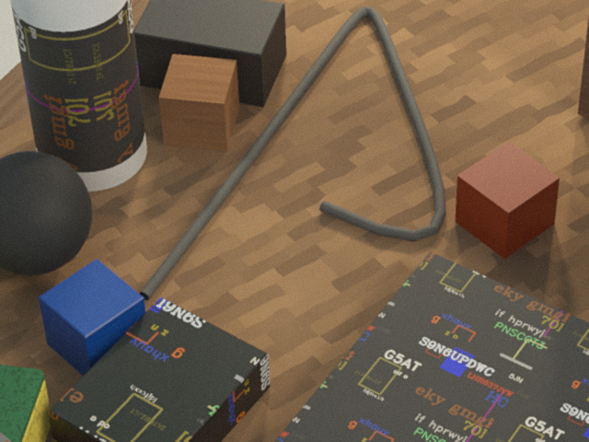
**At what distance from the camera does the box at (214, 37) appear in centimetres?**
109.1 centimetres or so.

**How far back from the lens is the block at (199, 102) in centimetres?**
Close to 105.9 centimetres.

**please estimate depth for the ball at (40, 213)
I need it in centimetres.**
The camera is 97.4 centimetres from the ball at (40, 213).

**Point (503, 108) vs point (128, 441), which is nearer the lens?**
Pretty sure it's point (128, 441).

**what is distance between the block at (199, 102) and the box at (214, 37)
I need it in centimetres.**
Around 5.1 centimetres.

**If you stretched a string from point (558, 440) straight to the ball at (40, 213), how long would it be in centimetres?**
roughly 29.0 centimetres

